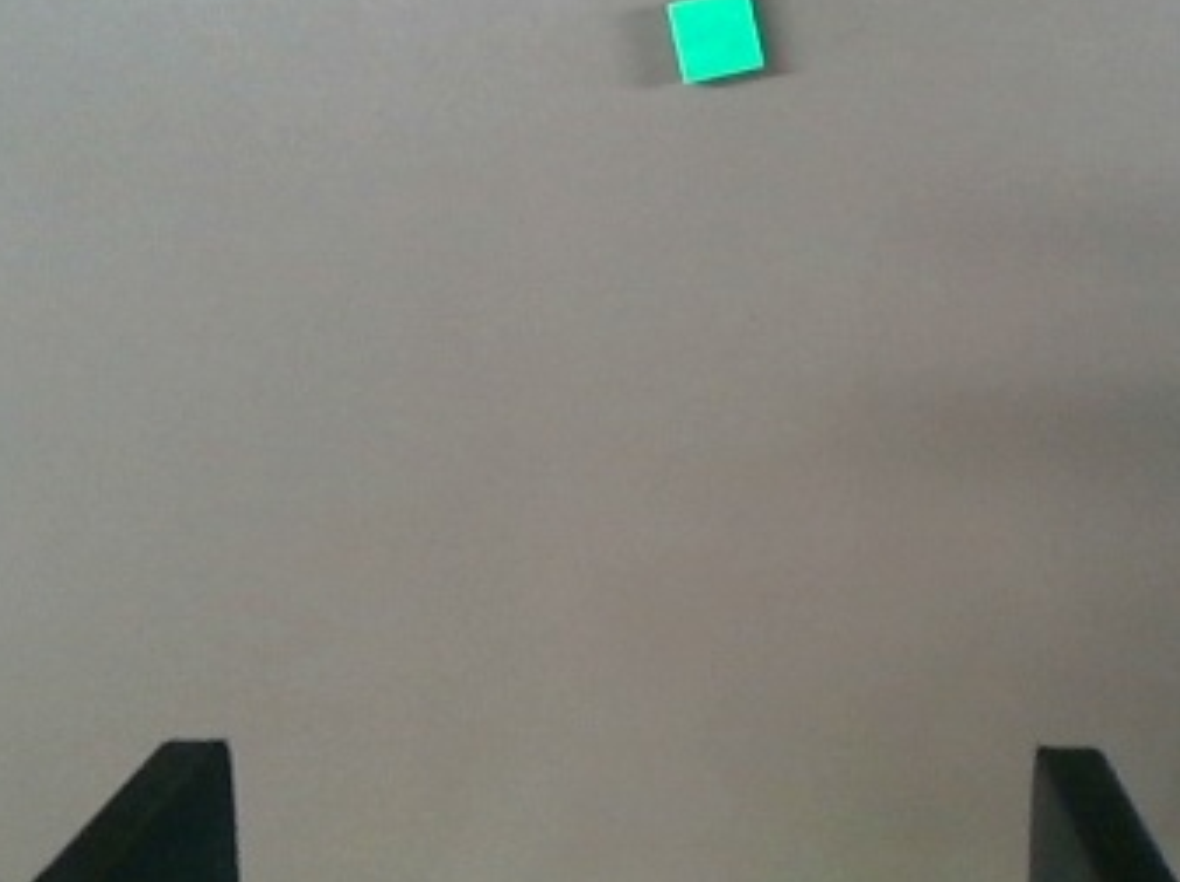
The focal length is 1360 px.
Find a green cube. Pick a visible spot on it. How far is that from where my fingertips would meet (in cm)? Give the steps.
Where the fingertips would meet: pixel (636, 835), depth ≈ 16.4 cm
Green cube: pixel (716, 33), depth ≈ 57.7 cm
Ahead = object depth − fingertip depth = 57.7 − 16.4 = 41.3 cm
Right of the fingertips ≈ 0.8 cm
Down from the fingertips ≈ -18.5 cm
Distance = √(ahead² + right² + down²) = √(41.3² + 0.8² + (-18.5)²) = 45.3 cm
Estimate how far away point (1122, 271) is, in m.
0.619
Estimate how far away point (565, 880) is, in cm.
69.5
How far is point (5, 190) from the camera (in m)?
0.621
